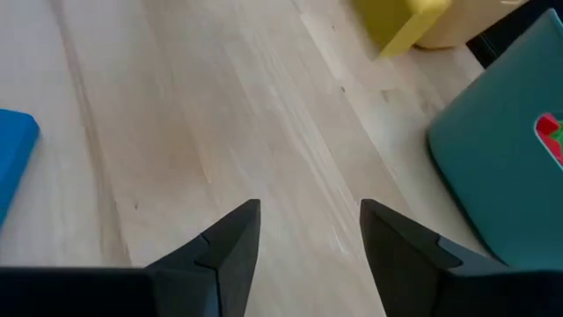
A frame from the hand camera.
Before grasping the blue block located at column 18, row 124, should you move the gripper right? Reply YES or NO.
NO.
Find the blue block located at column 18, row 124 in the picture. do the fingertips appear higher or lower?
Lower.
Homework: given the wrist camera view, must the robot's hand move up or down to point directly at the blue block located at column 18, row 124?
Up.
